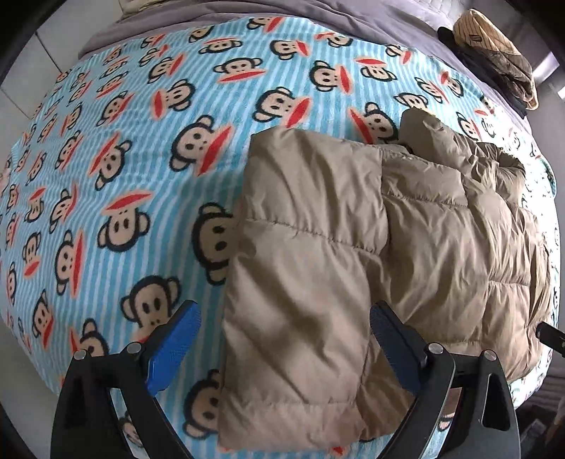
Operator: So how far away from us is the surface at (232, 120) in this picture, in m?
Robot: Around 0.234 m.
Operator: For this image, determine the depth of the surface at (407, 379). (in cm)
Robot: Around 6.0 cm.
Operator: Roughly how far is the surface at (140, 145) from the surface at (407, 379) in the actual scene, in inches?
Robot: Around 13.2 in.
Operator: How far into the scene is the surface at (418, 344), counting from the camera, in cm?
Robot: Around 6.6 cm.
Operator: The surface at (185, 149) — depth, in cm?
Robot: Around 22.3 cm.
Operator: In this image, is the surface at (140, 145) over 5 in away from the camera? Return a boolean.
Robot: True
